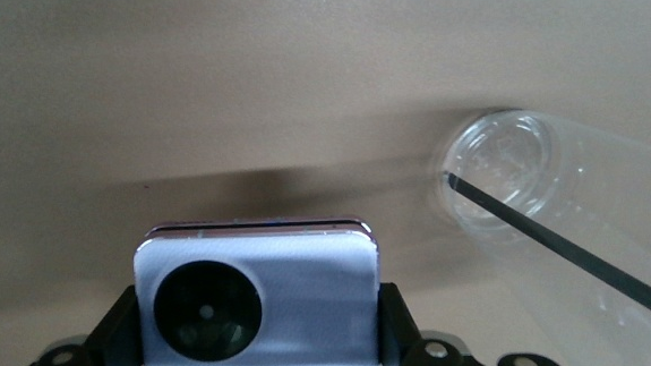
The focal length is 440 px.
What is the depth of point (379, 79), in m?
0.180
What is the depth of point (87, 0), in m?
0.147
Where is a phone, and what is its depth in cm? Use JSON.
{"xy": [254, 300], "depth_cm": 12.8}
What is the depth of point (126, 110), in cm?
16.3
